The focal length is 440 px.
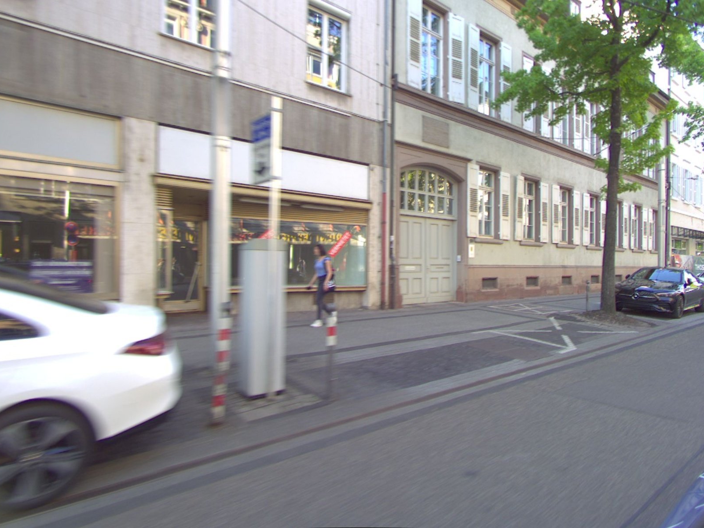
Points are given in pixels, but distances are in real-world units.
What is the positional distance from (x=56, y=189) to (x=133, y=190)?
1.17 meters

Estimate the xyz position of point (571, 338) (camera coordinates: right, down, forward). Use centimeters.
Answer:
(447, 146, 879)

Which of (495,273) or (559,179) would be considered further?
(559,179)

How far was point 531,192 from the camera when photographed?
17102mm

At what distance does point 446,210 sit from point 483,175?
2327 mm

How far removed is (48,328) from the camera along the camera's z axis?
2949 mm

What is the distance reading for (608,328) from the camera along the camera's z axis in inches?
392

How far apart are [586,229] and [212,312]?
18.8 metres

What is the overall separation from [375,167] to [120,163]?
6.14m

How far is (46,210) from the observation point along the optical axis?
48.5 feet

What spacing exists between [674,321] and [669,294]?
128 cm

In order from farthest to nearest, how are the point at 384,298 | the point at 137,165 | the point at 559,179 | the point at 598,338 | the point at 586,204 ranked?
the point at 586,204, the point at 559,179, the point at 384,298, the point at 598,338, the point at 137,165

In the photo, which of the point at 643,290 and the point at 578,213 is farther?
the point at 578,213

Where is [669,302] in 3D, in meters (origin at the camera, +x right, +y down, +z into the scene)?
(9.04, 1.07, 12.23)

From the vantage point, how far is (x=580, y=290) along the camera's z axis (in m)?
19.1

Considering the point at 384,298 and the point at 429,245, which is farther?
the point at 429,245

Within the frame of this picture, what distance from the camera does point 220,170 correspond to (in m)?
5.77

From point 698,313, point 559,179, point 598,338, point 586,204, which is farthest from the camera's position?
point 586,204

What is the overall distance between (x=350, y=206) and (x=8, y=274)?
8682 mm

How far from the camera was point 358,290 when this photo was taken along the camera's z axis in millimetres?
11759

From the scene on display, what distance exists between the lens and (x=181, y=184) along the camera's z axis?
856 centimetres

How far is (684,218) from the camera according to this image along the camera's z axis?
94.0ft

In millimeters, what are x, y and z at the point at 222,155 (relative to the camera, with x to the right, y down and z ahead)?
(-1703, -1390, 5811)
